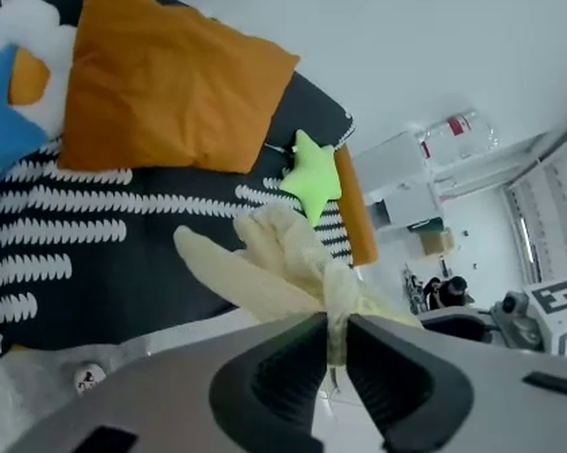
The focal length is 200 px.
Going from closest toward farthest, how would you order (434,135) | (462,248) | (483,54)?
1. (483,54)
2. (434,135)
3. (462,248)

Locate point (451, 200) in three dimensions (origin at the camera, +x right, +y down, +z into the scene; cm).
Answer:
(437.6, -68.1, 418.9)

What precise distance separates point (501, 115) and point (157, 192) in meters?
1.87

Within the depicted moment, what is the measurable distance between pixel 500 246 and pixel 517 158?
307.2cm

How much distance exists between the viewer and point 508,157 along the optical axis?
2012 mm

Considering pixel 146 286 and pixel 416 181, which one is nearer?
pixel 146 286

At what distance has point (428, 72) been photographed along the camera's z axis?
1.803 ft

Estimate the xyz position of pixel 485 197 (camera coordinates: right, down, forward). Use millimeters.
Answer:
(5409, -766, 3821)

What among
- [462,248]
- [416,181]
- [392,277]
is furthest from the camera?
[462,248]

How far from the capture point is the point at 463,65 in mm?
478

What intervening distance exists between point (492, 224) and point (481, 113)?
5434 mm

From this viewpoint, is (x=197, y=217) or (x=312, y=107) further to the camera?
(x=312, y=107)

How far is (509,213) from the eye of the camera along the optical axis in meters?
3.32

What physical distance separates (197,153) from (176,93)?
6.05 inches

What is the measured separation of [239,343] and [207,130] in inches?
19.35

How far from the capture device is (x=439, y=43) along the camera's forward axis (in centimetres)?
41.4

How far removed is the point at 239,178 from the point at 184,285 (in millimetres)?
351

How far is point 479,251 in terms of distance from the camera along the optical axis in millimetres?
4018

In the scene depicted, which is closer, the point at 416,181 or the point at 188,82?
the point at 188,82

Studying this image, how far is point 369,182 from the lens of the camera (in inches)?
46.55

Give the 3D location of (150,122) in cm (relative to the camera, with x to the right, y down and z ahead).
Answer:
(-27.9, -20.4, 36.9)

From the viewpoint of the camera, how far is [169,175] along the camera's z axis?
512 millimetres

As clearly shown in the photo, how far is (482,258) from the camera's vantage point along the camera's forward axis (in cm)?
395.2
